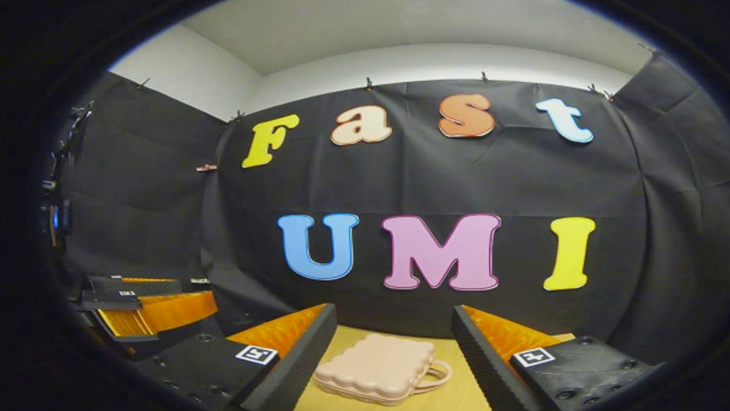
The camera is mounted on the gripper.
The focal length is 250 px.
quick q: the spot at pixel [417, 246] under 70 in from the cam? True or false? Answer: true
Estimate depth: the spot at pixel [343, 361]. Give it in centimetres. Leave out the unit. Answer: 49.3
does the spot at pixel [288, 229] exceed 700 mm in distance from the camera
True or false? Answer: true
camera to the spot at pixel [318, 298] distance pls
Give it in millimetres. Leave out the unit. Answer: 858
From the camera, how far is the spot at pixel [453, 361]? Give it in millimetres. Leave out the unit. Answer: 596
